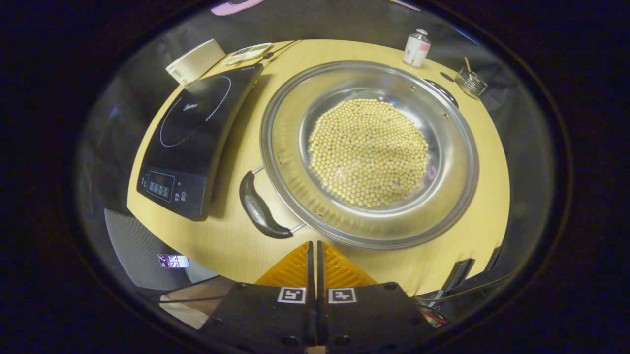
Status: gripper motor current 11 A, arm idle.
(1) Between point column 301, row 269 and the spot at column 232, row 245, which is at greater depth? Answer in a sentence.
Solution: That would be the spot at column 232, row 245.
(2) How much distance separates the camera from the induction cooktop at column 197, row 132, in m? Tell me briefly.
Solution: Roughly 0.192 meters.
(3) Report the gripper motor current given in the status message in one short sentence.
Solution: The gripper motor current is 11 A.
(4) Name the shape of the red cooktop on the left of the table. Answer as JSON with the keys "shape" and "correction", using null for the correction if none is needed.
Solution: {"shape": "rectangular", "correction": "The cooktop is black, not red."}
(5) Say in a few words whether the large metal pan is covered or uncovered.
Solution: Uncovered.
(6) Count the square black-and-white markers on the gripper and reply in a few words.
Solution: Two markers.
